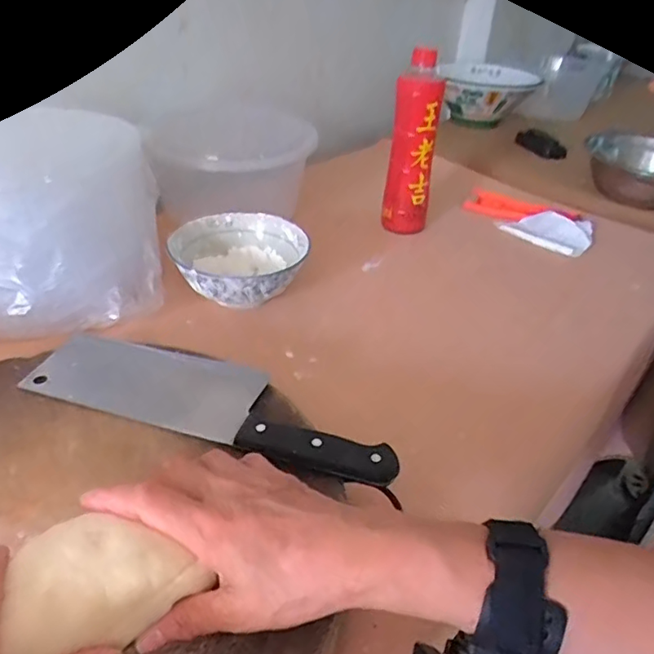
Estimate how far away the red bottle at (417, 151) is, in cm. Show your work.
Endpoints: (426, 46), (399, 234)
True span ≈ 24.7 cm
Apparent span = √((426 - 399)² + (234 - 46)²) = 190 px
Focal length ≈ 560 px
Distance from the camera = focal length × true span / apparent span = 560 × 24.7 / 190 = 72.8 cm
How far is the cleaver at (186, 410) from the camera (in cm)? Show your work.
Endpoints: (42, 362), (400, 462)
True span ≈ 28.1 cm
Apparent span = √((400 - 42)² + (462 - 362)²) = 372 px
Distance from the camera = focal length × true span / apparent span = 560 × 28.1 / 372 = 42.3 cm
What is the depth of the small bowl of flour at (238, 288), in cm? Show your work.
Endpoints: (166, 247), (310, 247)
True span ≈ 15.9 cm
Apparent span = 310 - 166 = 144 px
Distance from the camera = focal length × true span / apparent span = 560 × 15.9 / 144 = 61.8 cm
